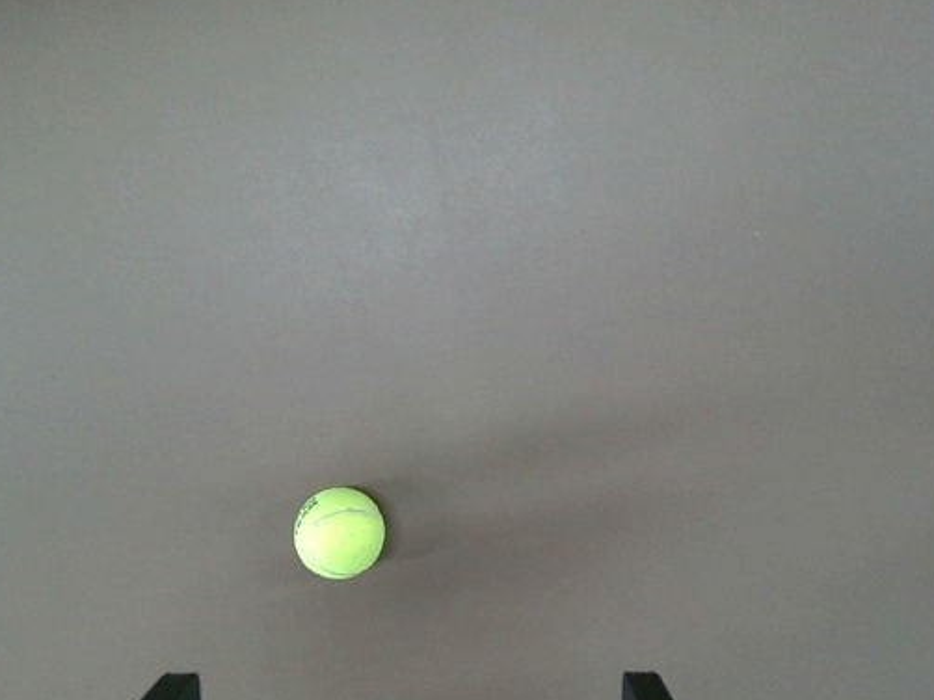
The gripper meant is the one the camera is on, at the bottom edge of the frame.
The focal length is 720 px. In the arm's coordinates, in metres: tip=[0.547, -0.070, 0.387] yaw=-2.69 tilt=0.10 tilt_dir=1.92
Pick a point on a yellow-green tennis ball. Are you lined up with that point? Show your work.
Yellow-green tennis ball: pixel (339, 520)
Spot straight below the gripper: (451, 399)
Error right in the image ≈ -0.078 m
Error up in the image ≈ -0.073 m
Image right, in the arm's axes = (cos(yaw), sin(yaw)) = (cos(-2.69), sin(-2.69)) = (-0.900, -0.436)
Image up, in the arm's axes = (-sin(yaw), cos(yaw)) = (0.436, -0.900)
Move = error right * image right + error up * image up = -0.078 * (-0.900, -0.436) + (-0.073) * (0.436, -0.900) = (0.038, 0.100) m
Target = tip + move = (0.547, -0.070) + (0.038, 0.100) = (0.585, 0.030) m
Length of the move = sqrt(0.038^2 + 0.100^2) = 0.107 m
Lined up (within 0.02 m)? 0.107 >= 0.02, so no
